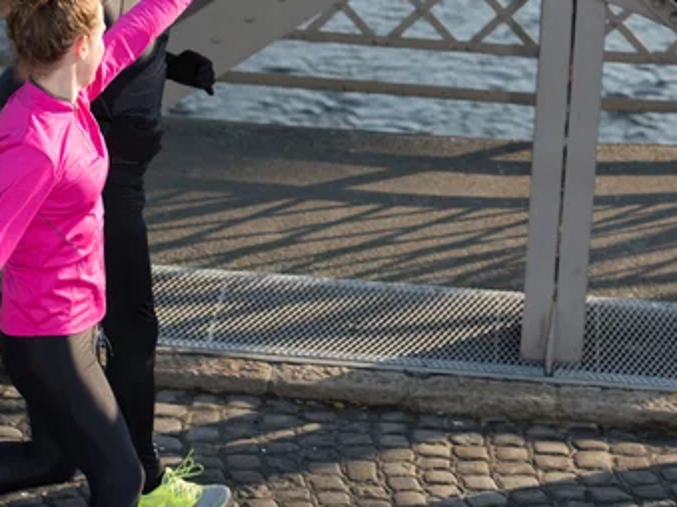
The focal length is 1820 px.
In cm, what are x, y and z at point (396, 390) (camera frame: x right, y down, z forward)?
(20, 48, 643)

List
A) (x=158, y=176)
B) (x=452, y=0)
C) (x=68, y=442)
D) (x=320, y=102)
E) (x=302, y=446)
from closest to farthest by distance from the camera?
1. (x=68, y=442)
2. (x=302, y=446)
3. (x=158, y=176)
4. (x=320, y=102)
5. (x=452, y=0)

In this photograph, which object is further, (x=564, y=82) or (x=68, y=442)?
(x=564, y=82)

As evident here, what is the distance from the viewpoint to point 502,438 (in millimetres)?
6277

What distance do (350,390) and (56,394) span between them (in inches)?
77.4

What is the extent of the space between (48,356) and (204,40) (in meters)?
2.02

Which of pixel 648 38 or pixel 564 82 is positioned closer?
pixel 564 82

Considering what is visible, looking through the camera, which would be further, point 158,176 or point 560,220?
point 158,176

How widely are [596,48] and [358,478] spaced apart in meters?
1.69

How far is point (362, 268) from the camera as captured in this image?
25.0 ft

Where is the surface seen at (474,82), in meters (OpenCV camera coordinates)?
(0.86, -1.08, 11.49)

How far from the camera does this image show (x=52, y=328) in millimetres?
4588

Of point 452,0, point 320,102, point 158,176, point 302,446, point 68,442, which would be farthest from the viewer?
point 452,0

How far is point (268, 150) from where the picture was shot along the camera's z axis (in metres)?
8.85

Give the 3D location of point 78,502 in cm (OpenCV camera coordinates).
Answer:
(-82, 78, 570)

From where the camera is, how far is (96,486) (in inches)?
186

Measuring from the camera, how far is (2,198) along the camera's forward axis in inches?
171

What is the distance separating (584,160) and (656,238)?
179 cm

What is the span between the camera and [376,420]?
6.37 metres

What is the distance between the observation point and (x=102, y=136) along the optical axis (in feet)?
16.5

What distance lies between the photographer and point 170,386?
257 inches

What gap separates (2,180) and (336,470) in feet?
6.66

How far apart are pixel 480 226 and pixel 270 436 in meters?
2.24
